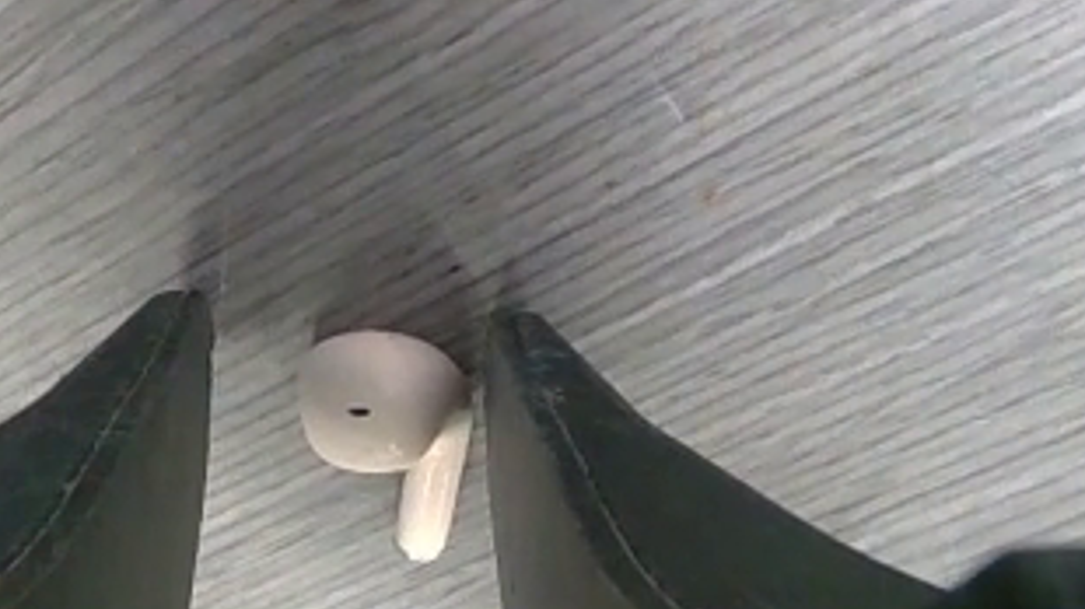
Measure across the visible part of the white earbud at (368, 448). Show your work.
Actual size ~ 1.7 cm
Edge pixels: (313, 448), (467, 448)
Size in the image = 467 - 313 = 154 px
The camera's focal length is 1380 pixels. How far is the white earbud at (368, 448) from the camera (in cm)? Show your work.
Depth = focal length * actual size / size in the image = 1380 * 1.7 / 154 = 15.2 cm
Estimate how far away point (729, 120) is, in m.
0.137
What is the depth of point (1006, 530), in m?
0.155
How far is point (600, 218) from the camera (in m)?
0.143
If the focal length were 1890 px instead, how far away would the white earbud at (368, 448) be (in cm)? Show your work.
Depth = focal length * actual size / size in the image = 1890 * 1.7 / 154 = 20.9 cm
